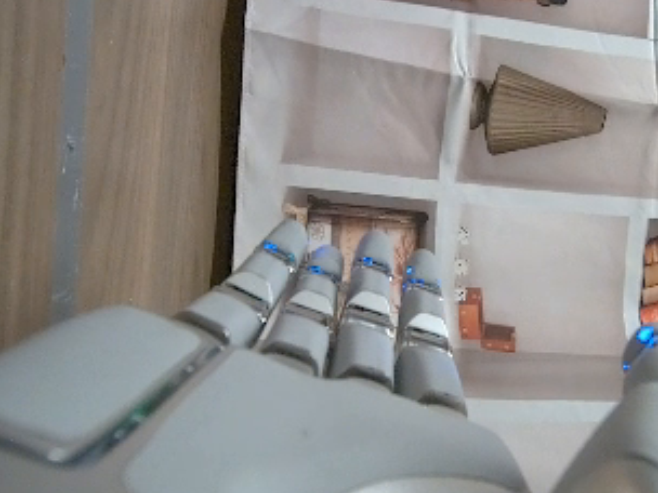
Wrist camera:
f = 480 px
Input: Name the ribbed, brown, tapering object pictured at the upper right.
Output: A vase, shown in the print
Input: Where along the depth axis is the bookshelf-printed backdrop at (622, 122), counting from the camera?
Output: 42.8 centimeters
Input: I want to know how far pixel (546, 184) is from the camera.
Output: 44.1 centimeters
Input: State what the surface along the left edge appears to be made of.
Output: Wood or wood-look laminate
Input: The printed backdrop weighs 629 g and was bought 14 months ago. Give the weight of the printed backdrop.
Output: 629 g
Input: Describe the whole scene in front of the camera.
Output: A grey robotic hand with blue-lit fingers reaches over a sheet printed with pale shelves holding decorative objects, seen sideways. The printed objects include a ribbed, tapering vase-like shape and some reddish-brown boxes. A wood-grain surface with a grey strip runs along the left side.
